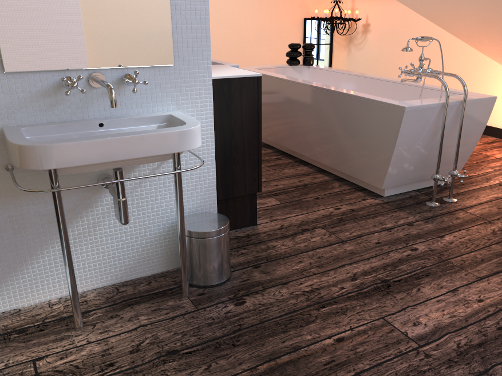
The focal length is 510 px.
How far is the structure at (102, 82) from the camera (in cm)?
182.2
